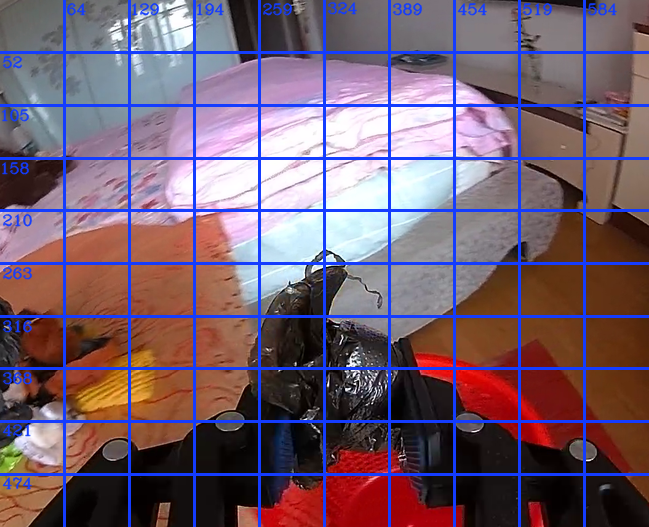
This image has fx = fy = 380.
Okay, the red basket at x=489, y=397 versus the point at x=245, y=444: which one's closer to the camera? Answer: the point at x=245, y=444
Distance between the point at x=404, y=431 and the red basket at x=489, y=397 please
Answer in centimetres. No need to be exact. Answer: ~21 centimeters
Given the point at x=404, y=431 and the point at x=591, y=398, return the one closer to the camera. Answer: the point at x=404, y=431
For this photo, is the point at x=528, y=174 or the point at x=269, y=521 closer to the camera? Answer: the point at x=269, y=521
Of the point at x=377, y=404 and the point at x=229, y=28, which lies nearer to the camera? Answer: the point at x=377, y=404
